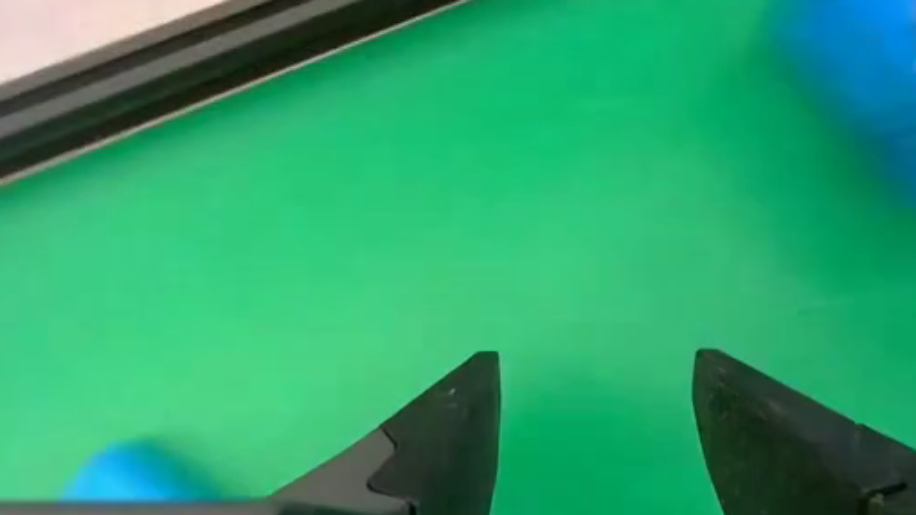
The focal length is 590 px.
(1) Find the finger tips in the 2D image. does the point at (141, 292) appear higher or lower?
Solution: Higher.
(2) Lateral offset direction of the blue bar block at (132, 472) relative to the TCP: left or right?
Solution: Left.
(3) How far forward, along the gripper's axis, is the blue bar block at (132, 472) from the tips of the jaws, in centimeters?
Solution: 3.7 cm.
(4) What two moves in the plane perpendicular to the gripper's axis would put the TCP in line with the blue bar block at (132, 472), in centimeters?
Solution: 12.6 cm to the left, then 5.2 cm down.
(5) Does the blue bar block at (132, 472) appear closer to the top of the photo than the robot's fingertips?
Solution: No.
